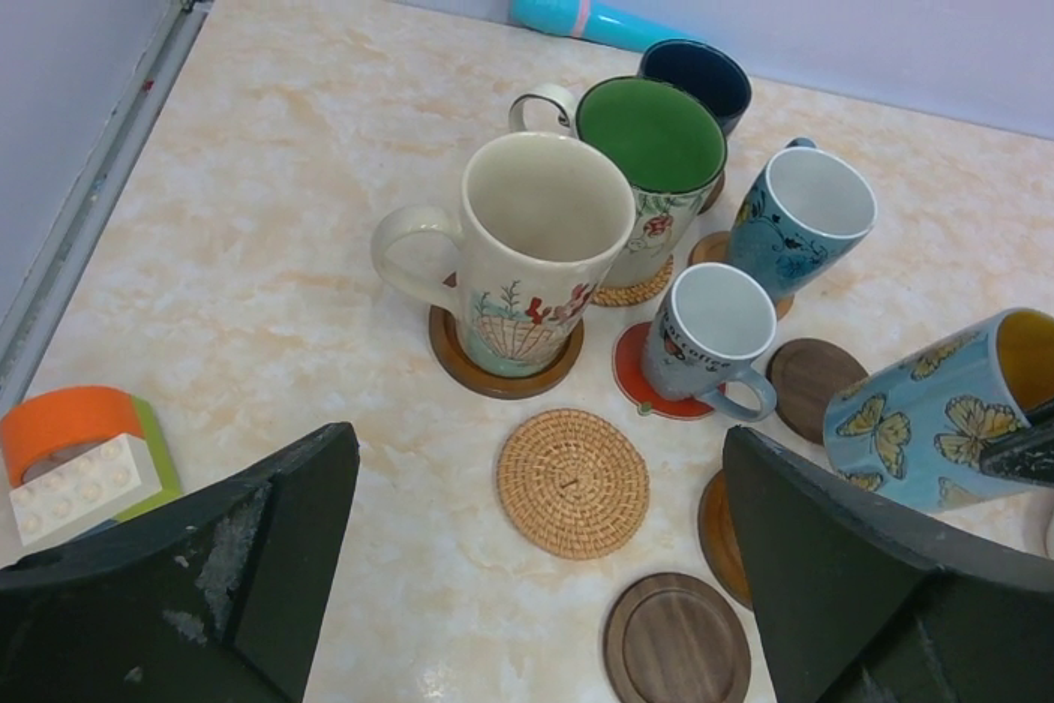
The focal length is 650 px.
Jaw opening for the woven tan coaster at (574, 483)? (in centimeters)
10.0 cm
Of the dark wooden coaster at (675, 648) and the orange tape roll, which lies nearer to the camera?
the orange tape roll
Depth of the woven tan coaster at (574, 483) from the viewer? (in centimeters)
41.6 cm
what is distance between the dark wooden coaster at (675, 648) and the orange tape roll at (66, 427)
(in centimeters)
35.2 cm
